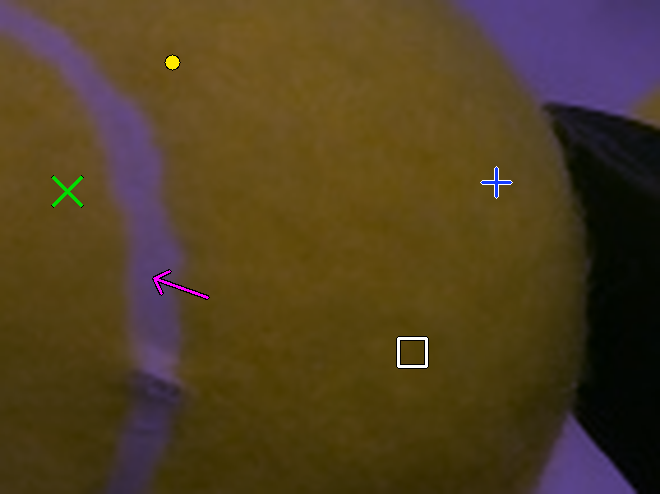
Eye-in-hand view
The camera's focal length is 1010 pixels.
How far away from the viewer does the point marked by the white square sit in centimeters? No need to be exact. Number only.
8

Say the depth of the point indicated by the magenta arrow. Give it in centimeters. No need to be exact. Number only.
7

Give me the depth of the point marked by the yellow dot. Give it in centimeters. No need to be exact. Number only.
8

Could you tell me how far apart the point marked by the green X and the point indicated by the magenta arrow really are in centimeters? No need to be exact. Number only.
1

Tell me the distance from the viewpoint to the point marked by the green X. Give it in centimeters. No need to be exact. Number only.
7

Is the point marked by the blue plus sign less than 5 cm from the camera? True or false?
false

